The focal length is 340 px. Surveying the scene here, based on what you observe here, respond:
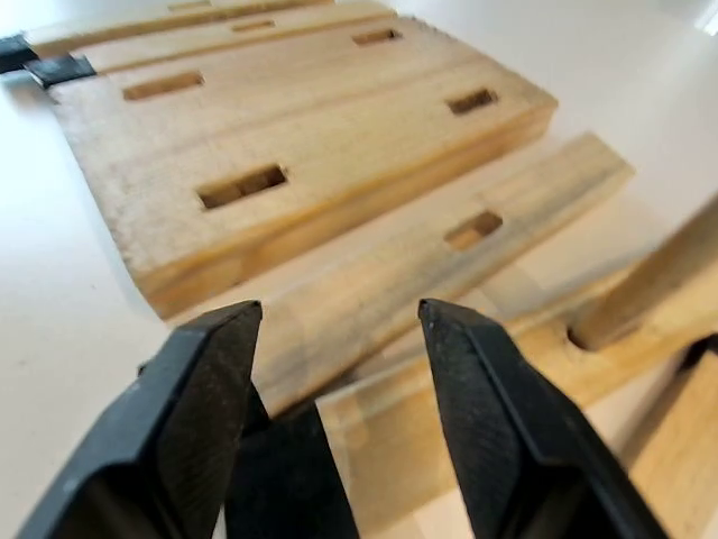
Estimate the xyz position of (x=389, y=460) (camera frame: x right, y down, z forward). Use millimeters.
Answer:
(12, 51, 102)

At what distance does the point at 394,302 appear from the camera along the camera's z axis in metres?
0.127

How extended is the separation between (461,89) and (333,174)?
104 millimetres

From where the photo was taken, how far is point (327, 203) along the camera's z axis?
0.137 meters

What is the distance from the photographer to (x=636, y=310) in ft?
0.334

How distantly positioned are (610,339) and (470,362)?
0.269ft

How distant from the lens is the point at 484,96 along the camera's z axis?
195 millimetres

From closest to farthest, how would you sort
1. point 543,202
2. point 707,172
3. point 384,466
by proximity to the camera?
point 384,466
point 543,202
point 707,172

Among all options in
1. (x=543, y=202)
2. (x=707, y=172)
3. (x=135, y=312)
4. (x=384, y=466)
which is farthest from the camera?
(x=707, y=172)

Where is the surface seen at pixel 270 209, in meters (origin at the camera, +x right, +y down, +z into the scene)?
(-0.030, -0.030, 0.131)

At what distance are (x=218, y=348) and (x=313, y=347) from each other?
0.150 ft

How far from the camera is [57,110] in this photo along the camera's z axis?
15.3cm

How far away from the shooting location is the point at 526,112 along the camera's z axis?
0.604 ft

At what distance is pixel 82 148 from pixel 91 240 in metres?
0.037

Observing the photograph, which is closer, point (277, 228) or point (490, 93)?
point (277, 228)

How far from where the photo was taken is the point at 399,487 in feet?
0.324

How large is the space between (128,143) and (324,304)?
10.9cm

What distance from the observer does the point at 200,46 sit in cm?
19.6

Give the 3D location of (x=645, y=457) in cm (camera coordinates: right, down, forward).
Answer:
(9.4, 5.3, 10.7)

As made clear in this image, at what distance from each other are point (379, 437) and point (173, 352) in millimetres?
66

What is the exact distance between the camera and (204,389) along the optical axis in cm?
6.6

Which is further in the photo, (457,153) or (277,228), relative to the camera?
(457,153)

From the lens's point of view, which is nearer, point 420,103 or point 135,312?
point 135,312
